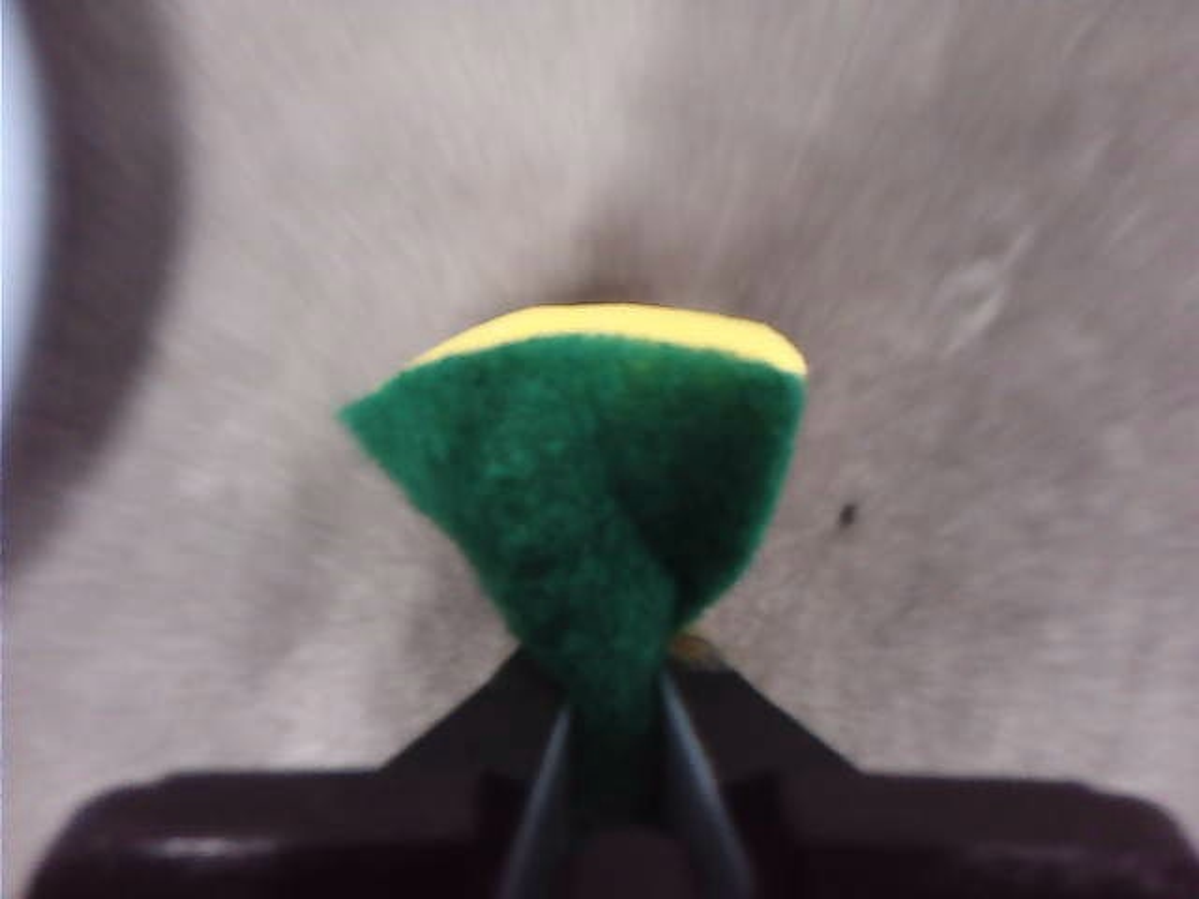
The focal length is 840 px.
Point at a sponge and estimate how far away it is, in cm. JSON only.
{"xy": [596, 450], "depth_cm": 10.1}
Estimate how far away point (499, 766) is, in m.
0.080
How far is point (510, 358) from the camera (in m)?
0.104
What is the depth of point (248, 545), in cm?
14.3
